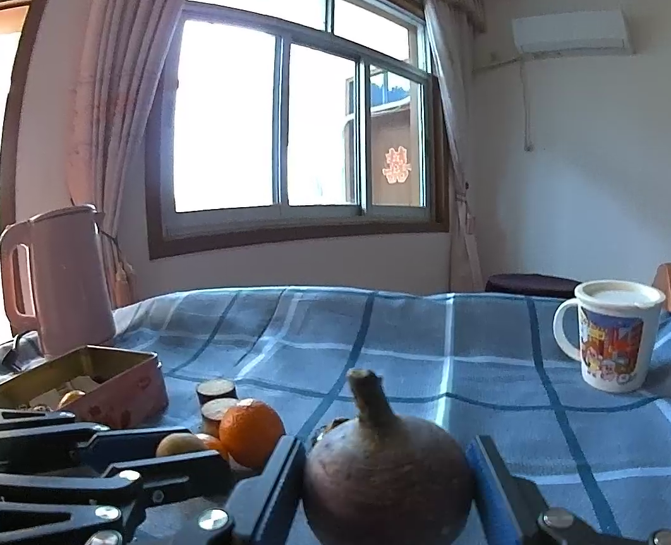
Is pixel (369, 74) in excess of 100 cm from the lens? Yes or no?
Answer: Yes.
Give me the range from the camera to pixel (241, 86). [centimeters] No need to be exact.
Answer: Roughly 155 cm from the viewpoint.
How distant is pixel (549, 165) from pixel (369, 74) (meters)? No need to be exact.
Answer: They're about 1.28 m apart.
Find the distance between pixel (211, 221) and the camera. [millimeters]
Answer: Somewhere near 1486 mm.
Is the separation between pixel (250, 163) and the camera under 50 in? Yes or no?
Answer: No.
